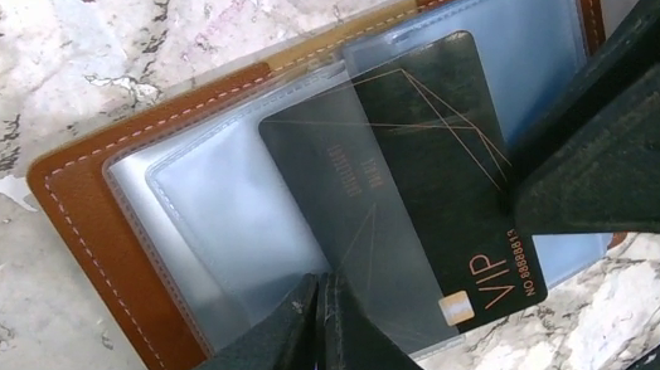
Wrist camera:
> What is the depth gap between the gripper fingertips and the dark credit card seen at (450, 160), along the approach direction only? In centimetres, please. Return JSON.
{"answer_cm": 1.7}
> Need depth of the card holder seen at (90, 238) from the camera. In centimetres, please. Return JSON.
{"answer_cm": 12.2}
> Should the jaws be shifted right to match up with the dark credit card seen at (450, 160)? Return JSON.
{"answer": true}
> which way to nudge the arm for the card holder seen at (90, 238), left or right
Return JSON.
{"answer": "left"}
